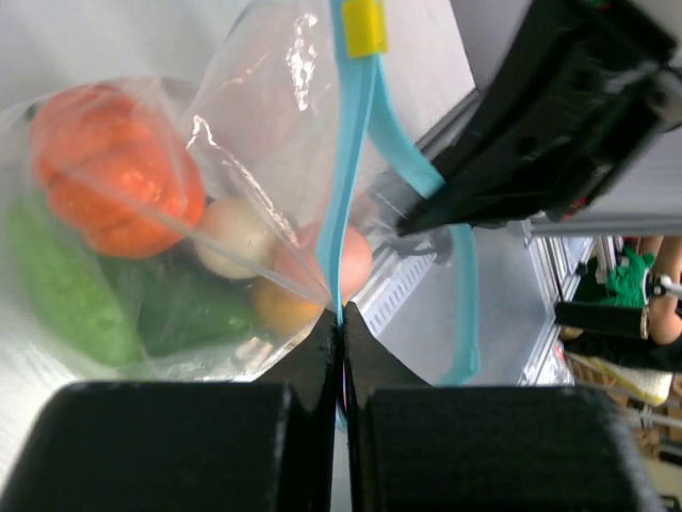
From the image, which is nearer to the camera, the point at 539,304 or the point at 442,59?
the point at 442,59

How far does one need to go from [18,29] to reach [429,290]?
0.498 meters

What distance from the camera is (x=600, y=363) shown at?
1689mm

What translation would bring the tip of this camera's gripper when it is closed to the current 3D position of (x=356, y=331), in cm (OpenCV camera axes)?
(0.5, 0.2, -3.5)

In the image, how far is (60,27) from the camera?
27.6 cm

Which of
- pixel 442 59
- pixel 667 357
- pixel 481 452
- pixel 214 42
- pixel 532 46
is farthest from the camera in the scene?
pixel 667 357

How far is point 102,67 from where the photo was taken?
29.4 centimetres

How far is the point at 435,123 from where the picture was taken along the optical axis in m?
0.598

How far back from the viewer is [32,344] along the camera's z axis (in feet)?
0.874

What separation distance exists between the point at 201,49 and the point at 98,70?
0.289ft

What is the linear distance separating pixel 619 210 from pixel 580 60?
2.240 feet

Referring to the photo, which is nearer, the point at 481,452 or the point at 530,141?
the point at 481,452

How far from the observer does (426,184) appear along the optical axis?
206 millimetres

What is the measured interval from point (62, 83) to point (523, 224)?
76.2cm

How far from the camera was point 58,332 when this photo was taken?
0.848 ft

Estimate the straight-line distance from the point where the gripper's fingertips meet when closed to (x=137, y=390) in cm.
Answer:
11.6

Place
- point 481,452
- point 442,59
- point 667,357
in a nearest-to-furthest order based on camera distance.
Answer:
point 481,452 < point 442,59 < point 667,357

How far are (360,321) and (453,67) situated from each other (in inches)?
24.18

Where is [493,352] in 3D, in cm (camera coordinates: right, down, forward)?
(26.3, 16.4, 73.2)

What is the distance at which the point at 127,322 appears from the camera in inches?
10.14

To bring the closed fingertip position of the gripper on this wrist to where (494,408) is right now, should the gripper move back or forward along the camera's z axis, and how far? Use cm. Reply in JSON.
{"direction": "back", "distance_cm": 11.6}

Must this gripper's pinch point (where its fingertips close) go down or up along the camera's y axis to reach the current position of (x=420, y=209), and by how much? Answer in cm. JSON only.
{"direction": "up", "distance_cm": 4.4}

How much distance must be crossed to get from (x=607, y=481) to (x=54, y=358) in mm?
326

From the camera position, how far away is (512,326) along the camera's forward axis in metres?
0.785

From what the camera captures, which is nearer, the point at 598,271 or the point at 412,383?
the point at 412,383

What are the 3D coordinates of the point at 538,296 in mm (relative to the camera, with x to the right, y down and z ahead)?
(409, 77, 873)

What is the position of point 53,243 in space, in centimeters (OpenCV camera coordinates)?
(-16.9, -0.9, 24.0)
